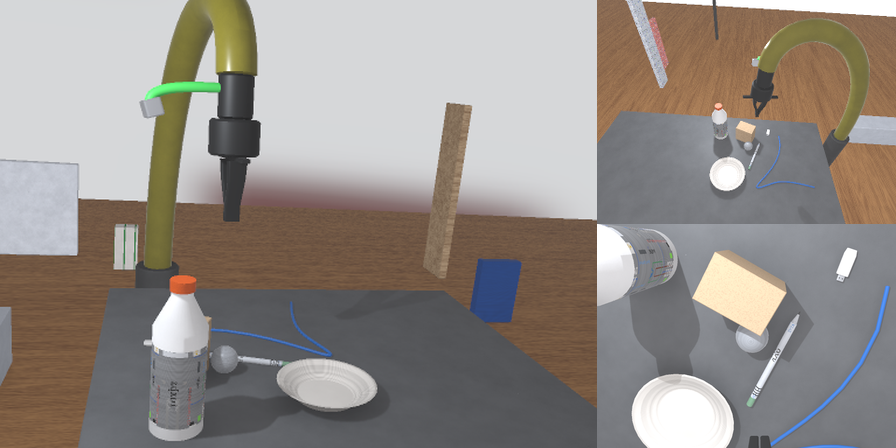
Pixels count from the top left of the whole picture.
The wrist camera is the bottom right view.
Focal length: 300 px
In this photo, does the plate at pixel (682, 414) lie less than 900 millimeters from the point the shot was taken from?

yes

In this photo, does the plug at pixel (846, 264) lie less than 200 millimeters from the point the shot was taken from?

no

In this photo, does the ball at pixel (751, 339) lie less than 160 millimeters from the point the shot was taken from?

no

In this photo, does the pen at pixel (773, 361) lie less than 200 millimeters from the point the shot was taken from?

no

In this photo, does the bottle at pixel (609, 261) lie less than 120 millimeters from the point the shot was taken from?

no

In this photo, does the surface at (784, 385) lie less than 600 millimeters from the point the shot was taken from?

yes

